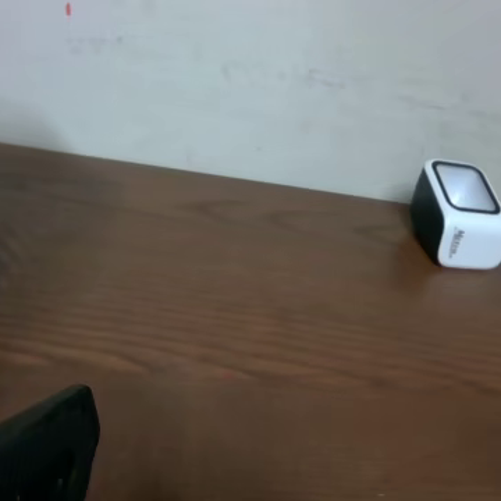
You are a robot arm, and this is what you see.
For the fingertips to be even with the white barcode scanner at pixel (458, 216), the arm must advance 38.3 centimeters.
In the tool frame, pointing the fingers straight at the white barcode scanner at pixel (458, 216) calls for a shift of 15.7 centimeters right and 10.8 centimeters down.
